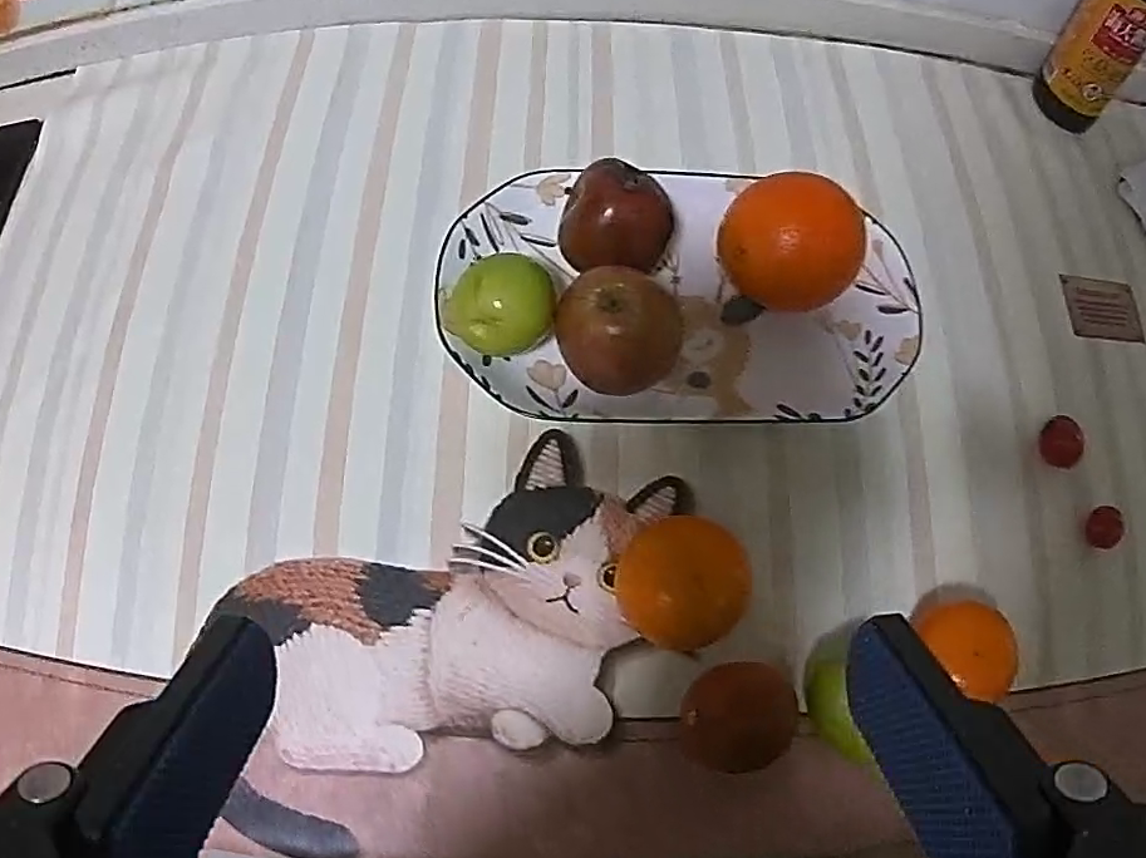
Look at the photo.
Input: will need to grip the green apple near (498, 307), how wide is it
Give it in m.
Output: That'd be about 0.053 metres.
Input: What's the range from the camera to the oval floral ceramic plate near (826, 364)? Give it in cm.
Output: 42.2 centimetres.
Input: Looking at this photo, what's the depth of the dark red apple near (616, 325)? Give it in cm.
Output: I'd say 36.7 centimetres.
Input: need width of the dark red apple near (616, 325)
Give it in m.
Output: 0.063 metres
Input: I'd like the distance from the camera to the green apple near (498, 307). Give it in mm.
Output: 379 millimetres or so.
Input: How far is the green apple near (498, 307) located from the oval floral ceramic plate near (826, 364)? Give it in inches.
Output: I'd say 7.5 inches.
